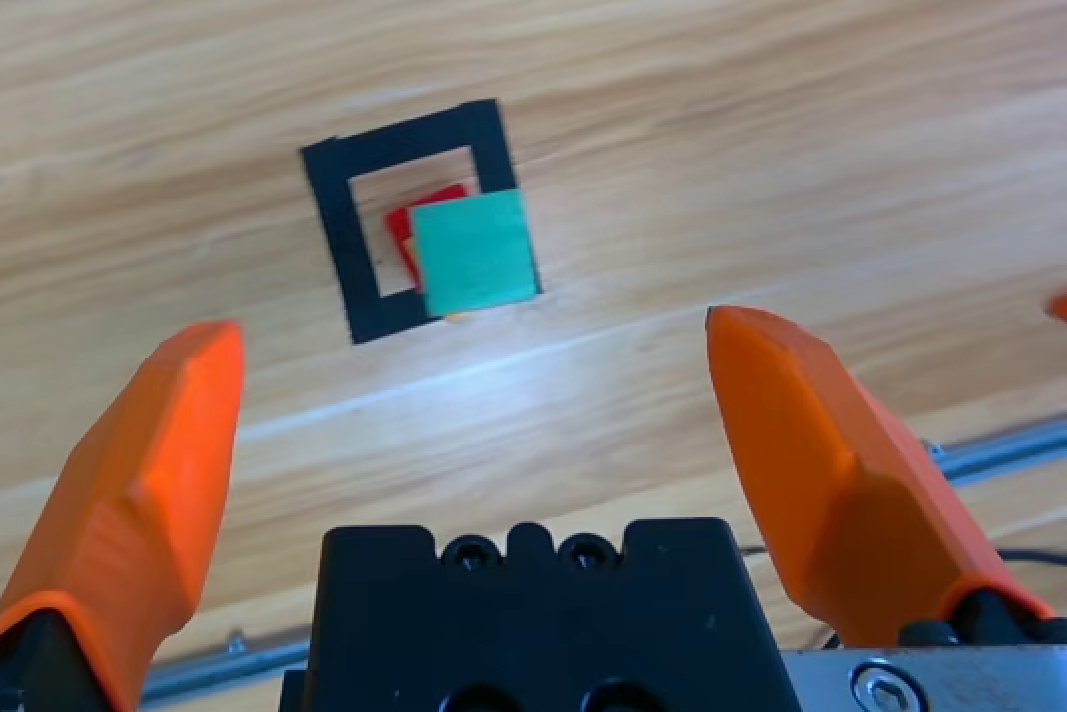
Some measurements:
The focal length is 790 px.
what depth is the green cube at ~32.4 cm
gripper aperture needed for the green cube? ~4.6 cm
